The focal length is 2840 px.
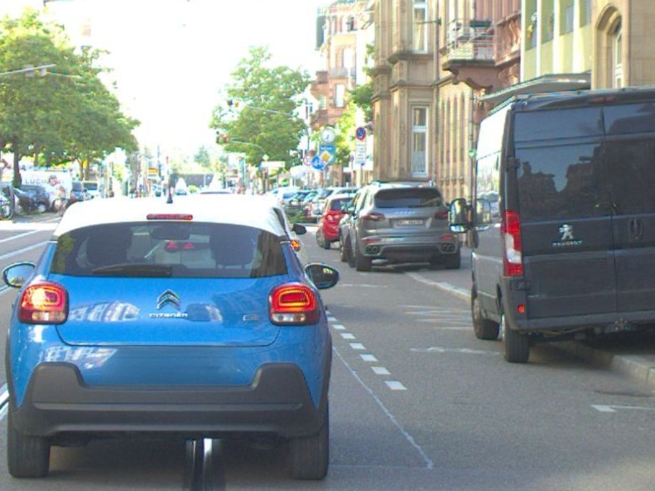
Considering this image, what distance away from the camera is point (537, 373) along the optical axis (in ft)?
81.8

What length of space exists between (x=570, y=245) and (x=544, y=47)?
112 feet

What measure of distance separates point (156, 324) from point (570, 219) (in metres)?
12.4

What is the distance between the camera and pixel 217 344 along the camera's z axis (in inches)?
552

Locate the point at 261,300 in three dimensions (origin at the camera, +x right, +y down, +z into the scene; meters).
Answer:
(-0.33, 0.28, 14.16)

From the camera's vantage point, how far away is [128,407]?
14.0m

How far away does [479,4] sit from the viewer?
257ft

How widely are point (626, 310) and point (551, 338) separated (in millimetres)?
945

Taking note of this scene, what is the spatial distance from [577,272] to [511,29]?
41625mm

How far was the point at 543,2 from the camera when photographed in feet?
204

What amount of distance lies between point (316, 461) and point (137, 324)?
1294mm

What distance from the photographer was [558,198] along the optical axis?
26.1m

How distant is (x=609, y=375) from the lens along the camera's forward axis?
25.1 m

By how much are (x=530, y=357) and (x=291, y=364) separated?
13222mm

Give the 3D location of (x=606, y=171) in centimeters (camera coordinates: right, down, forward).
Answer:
(256, -67, 2615)

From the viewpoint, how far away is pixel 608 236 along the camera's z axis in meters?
26.1

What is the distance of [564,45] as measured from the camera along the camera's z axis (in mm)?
56661

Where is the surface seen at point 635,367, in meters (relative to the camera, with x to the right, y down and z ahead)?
(2.86, 1.12, 26.54)
